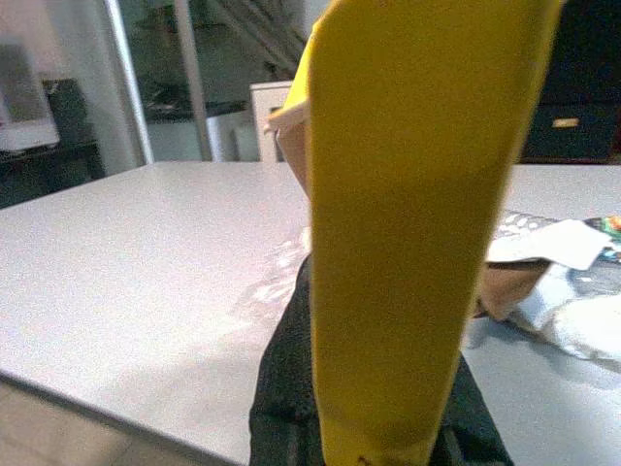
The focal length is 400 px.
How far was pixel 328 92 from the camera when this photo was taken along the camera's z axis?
4.8cm

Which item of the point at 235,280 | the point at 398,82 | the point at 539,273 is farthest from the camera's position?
the point at 235,280

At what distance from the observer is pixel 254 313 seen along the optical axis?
1.100ft

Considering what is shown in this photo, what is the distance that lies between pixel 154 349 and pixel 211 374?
61mm

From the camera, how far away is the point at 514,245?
31.4 centimetres

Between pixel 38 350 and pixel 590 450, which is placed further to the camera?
pixel 38 350

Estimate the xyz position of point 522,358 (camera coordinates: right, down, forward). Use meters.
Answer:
(0.143, 0.086, 0.267)

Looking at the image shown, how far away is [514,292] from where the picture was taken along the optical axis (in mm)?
277

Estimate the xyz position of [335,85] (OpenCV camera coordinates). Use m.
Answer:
(0.003, -0.018, 0.048)

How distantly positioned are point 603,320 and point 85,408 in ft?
1.132

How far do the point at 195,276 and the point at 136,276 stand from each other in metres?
0.070

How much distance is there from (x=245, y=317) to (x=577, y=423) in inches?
9.31

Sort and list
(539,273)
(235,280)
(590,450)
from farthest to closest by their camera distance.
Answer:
(235,280) > (539,273) > (590,450)

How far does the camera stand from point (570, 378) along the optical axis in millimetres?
248

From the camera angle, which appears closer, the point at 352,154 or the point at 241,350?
the point at 352,154

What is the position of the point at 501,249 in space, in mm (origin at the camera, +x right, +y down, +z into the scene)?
(153, 14, 320)

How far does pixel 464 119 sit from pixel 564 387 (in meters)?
0.262

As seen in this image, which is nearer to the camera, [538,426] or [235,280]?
[538,426]

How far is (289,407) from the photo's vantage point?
0.202 ft

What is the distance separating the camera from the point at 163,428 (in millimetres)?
239

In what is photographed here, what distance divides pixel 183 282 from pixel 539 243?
0.321 m

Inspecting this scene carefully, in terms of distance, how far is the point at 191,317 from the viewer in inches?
13.46

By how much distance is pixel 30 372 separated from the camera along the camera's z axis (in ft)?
0.976
